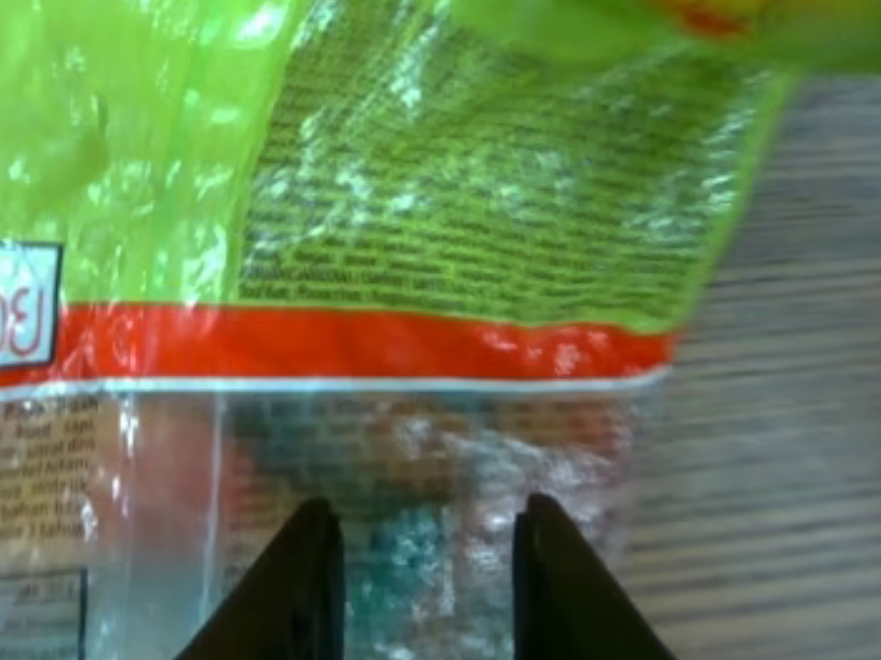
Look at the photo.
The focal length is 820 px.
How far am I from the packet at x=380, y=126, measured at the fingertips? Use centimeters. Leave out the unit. 5.2
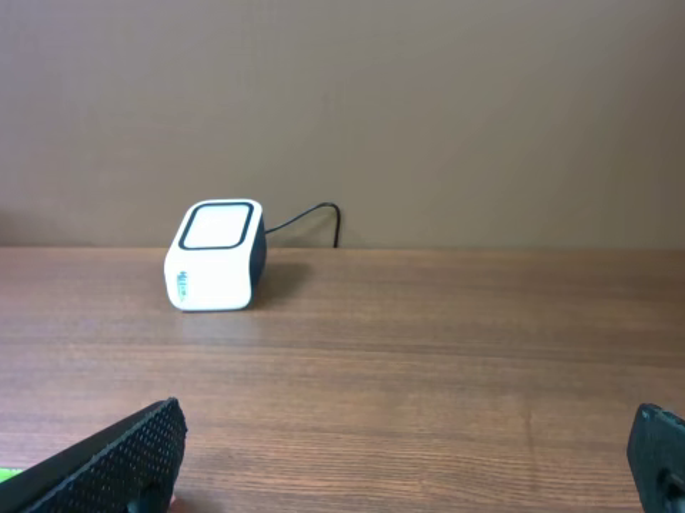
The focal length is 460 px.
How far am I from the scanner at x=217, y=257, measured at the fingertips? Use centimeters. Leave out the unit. 43.3
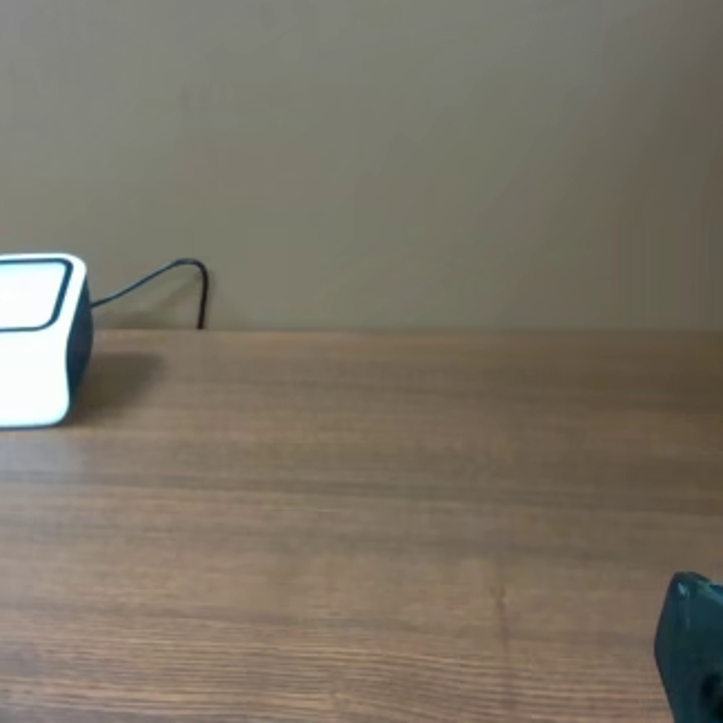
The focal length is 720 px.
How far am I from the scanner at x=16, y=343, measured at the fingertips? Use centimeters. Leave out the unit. 43.4
